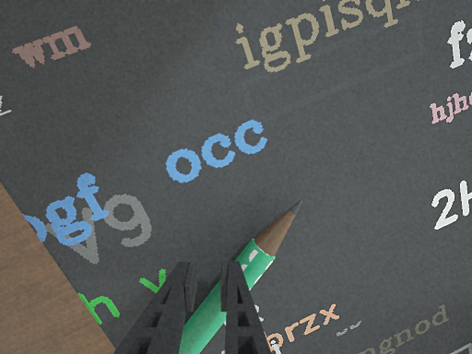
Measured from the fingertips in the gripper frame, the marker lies 0.6 inches to the right, 0.0 inches up and 0.1 inches forward.
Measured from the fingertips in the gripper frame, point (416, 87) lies 3.2 inches to the right, 2.6 inches up and 1.1 inches forward.
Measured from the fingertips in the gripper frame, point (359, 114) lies 2.3 inches to the right, 2.2 inches up and 0.9 inches forward.
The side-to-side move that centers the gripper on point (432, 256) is 4.2 inches to the right.
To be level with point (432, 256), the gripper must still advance 1.3 inches.
